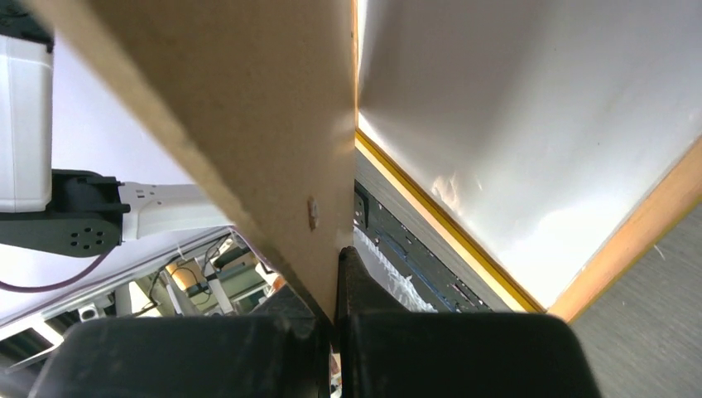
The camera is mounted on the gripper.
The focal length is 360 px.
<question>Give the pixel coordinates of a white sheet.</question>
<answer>x=538, y=124</answer>
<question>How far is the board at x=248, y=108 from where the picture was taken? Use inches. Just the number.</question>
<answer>2.3</answer>
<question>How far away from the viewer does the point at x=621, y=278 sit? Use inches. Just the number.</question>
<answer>9.0</answer>
